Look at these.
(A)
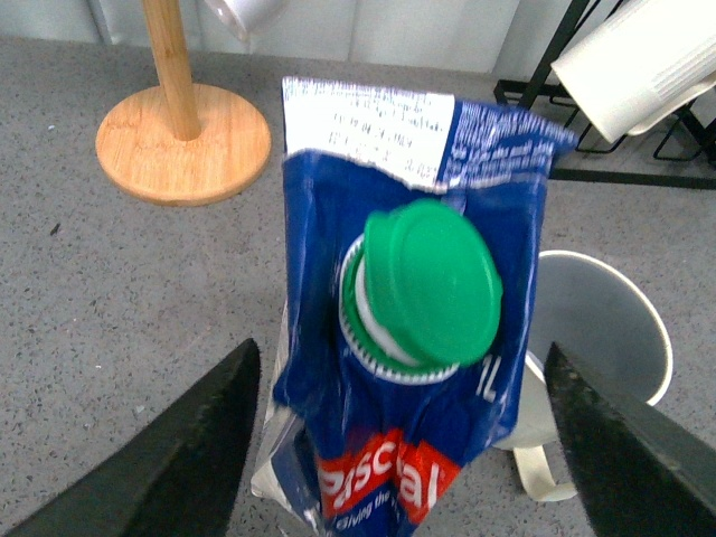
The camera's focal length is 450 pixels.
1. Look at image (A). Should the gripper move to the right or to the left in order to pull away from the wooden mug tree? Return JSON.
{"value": "right"}
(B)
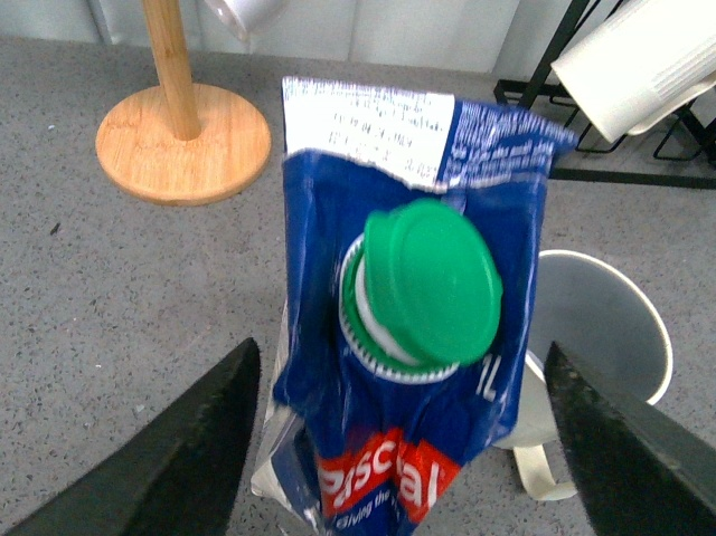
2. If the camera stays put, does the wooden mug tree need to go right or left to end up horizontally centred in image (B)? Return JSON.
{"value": "right"}
